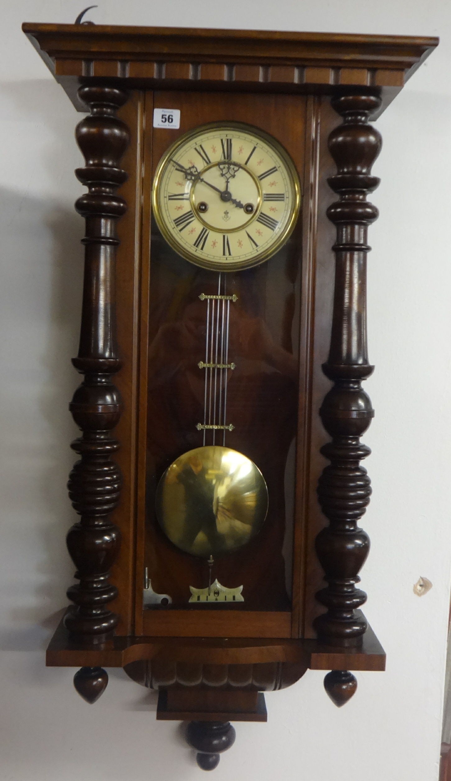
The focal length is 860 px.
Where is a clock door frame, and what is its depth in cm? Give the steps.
Position in the image: (137, 372)
Endpoints: (188, 95), (215, 633)
Size in pixels = √((215 − 188)² + (633 − 95)²) = 539 px
Real size ≈ 67.6 cm
Distance from the camera = focal length × real size / size in pixels = 860 × 67.6 / 539 = 107.9 cm
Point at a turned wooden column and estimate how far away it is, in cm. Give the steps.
Position in the image: (98, 377)
Endpoints: (93, 696), (102, 86)
Size in pixels = √((102 − 93)² + (696 − 86)²) = 610 px
Real size ≈ 74.2 cm
Distance from the camera = focal length × real size / size in pixels = 860 × 74.2 / 610 = 104.6 cm
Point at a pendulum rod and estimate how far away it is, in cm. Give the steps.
Position in the image: (216, 358)
Endpoints: (213, 443), (219, 273)
Size in pixels = √((219 − 213)² + (443 − 273)²) = 170 px
Real size ≈ 22.1 cm
Distance from the camera = focal length × real size / size in pixels = 860 × 22.1 / 170 = 111.8 cm
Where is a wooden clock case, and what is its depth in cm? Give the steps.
Position in the image: (116, 357)
Endpoints: (209, 767), (231, 34)
Size in pixels = √((231 − 209)² + (767 − 34)²) = 733 px
Real size ≈ 90.5 cm
Distance from the camera = focal length × real size / size in pixels = 860 × 90.5 / 733 = 106.2 cm
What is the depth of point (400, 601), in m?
1.266
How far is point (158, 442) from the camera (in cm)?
111.5
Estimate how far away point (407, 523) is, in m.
1.262
